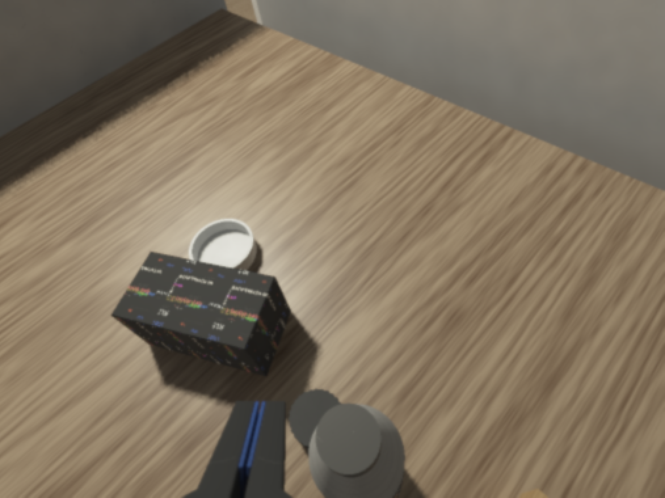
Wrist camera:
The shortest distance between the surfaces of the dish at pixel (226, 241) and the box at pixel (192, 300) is 14 mm.
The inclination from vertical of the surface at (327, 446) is 90 deg.
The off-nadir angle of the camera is 35 deg.
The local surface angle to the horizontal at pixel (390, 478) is 67 deg.
